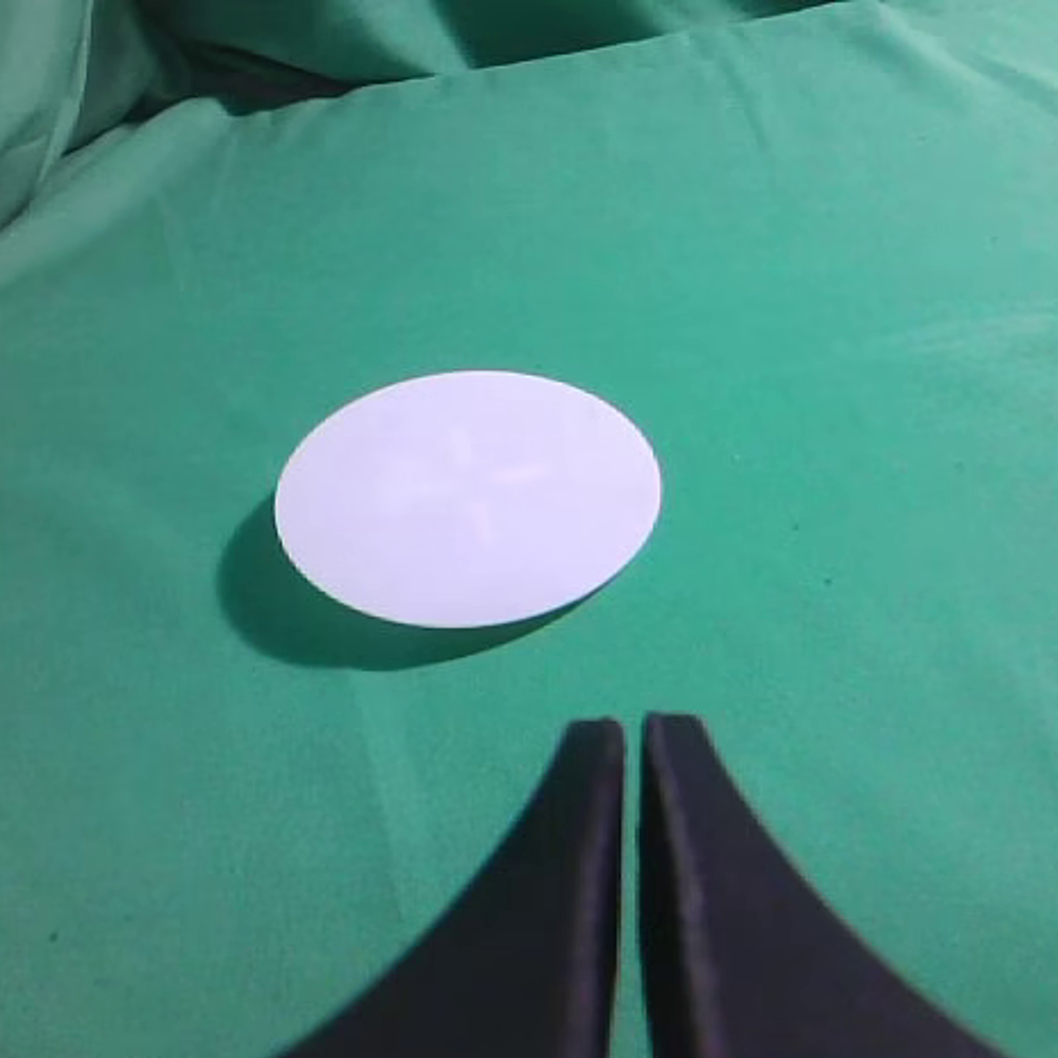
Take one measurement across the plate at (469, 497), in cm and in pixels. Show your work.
Actual span ≈ 11.9 cm
Edges: (274, 499), (660, 499)
Span in pixels = 660 - 274 = 386 px
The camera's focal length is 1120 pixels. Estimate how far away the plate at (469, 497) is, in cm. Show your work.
Depth = focal length * actual span / span in pixels = 1120 * 11.9 / 386 = 34.5 cm
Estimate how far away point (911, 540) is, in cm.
31.7
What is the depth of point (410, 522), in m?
0.339
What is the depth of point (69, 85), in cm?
59.5
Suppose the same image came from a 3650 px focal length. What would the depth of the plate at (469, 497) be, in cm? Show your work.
Depth = focal length * actual span / span in pixels = 3650 * 11.9 / 386 = 112.5 cm
